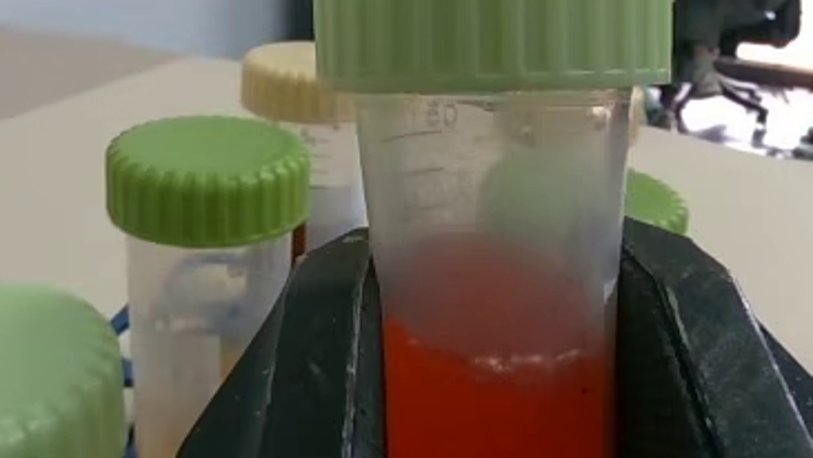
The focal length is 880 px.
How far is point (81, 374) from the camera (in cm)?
8.8
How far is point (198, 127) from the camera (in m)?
0.160
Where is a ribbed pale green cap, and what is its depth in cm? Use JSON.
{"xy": [472, 16], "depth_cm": 7.0}
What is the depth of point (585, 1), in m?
0.071
